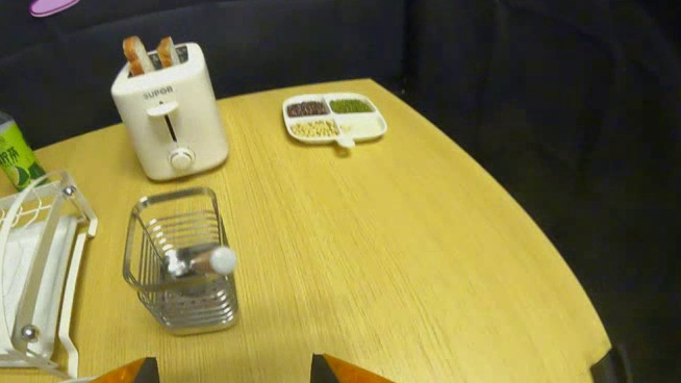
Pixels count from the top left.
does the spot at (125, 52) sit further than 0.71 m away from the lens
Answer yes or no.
no
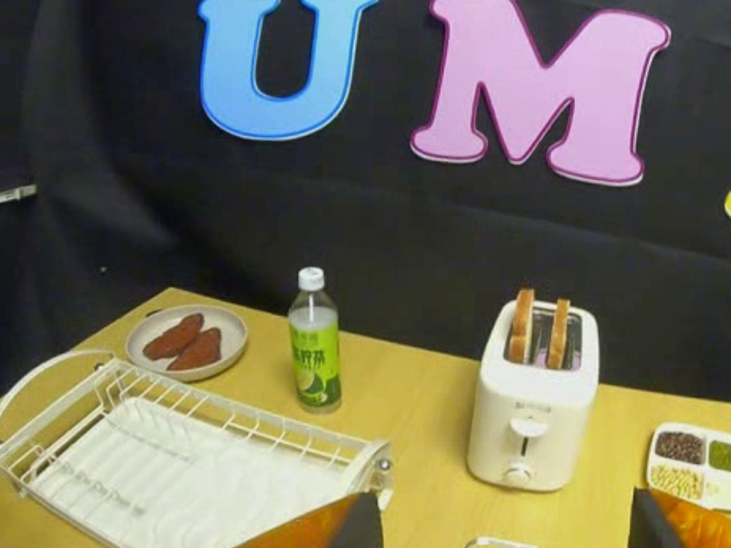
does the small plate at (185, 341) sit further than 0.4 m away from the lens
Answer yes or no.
yes
